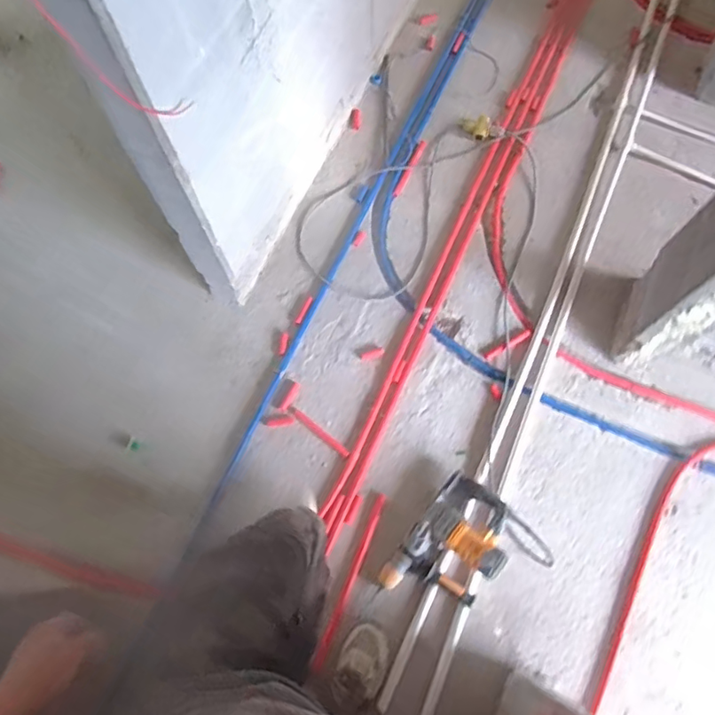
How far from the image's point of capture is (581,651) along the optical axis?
1.377 meters

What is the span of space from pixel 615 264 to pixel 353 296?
0.817 metres

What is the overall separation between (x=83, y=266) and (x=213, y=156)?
3.260 ft

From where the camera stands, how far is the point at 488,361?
163.2cm

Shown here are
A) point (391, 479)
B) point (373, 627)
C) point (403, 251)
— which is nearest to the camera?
point (373, 627)

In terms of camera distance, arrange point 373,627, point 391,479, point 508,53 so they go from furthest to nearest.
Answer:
point 508,53
point 391,479
point 373,627

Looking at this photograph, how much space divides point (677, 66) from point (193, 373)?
2144mm

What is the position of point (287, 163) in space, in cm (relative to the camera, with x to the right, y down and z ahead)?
(-20.6, -57.3, 161.3)

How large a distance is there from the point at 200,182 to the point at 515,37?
4.948 feet

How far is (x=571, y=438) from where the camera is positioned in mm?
1556

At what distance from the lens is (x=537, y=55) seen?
202.6cm

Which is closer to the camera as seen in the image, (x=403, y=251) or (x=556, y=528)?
(x=556, y=528)

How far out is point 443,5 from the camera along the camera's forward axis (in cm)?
209.6

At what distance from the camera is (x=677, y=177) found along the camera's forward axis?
71.00 inches

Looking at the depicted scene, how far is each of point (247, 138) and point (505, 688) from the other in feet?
4.838

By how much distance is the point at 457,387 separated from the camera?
1.611 m

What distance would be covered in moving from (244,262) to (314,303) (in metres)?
0.241

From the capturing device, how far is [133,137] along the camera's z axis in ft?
3.486

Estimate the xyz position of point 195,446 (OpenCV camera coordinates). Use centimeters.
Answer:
(-46.5, 25.6, 156.6)

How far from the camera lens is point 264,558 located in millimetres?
760

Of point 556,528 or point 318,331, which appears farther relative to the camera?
point 318,331

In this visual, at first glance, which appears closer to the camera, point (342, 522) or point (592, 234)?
point (342, 522)

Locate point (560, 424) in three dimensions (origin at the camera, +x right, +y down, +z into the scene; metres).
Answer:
(0.582, 0.192, 1.566)
